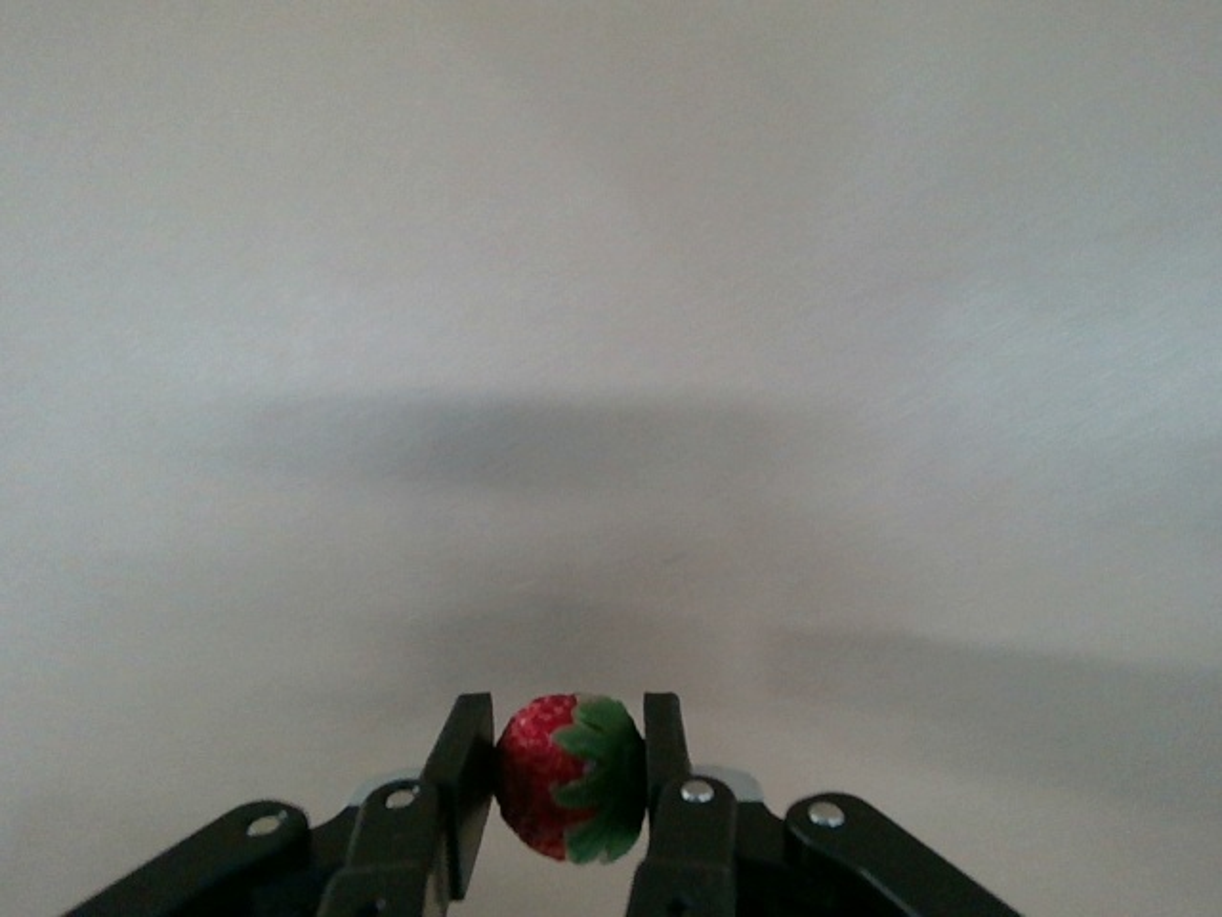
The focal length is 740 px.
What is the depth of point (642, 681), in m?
0.256
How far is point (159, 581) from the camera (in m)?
0.303
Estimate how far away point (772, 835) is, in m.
0.112
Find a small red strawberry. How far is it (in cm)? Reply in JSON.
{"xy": [569, 749], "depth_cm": 13.7}
